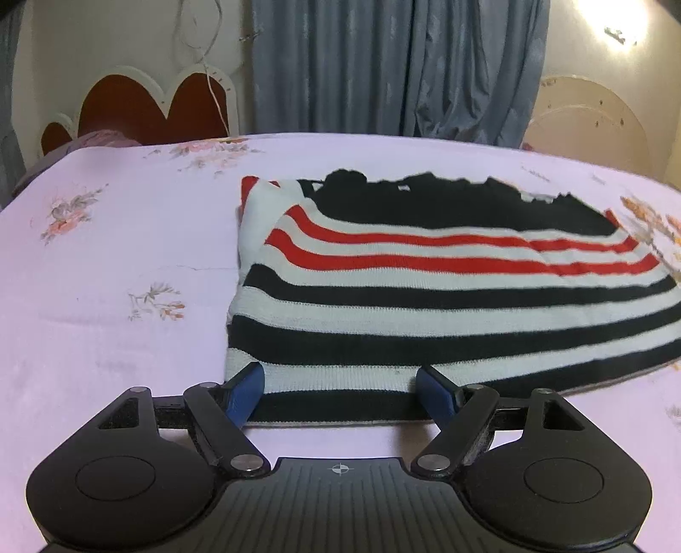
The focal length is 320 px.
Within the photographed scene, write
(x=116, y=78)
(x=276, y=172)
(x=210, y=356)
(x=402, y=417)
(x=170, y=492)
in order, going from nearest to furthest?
(x=170, y=492) → (x=402, y=417) → (x=210, y=356) → (x=276, y=172) → (x=116, y=78)

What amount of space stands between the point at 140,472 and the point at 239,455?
0.078ft

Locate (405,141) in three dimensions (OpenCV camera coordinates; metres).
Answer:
(0.098, -0.238, 0.461)

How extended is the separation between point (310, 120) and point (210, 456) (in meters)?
1.527

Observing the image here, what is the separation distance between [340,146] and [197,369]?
35.8cm

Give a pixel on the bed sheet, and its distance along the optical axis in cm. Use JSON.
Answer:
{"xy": [106, 297], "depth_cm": 18.3}

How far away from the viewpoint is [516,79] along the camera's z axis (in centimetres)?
115.1

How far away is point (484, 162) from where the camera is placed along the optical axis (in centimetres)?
41.9

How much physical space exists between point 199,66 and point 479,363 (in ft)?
5.485

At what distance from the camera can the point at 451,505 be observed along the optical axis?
0.048m

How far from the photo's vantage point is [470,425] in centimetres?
7.6

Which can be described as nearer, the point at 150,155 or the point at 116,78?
the point at 150,155

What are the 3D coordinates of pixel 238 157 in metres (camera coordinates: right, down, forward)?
(-0.130, -0.168, 0.358)

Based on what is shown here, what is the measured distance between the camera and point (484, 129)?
1316 millimetres

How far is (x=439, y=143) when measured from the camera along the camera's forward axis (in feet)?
1.563

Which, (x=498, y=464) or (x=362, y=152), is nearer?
(x=498, y=464)

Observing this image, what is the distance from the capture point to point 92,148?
427 millimetres

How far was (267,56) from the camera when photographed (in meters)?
1.116

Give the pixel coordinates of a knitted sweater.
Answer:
(426, 297)
